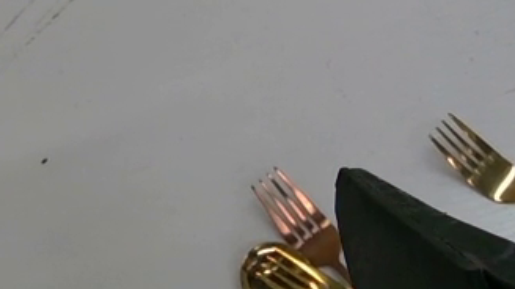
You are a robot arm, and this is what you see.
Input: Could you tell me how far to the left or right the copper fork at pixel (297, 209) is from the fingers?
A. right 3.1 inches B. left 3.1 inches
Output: A
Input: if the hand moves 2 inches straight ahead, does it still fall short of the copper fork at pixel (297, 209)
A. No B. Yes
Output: B
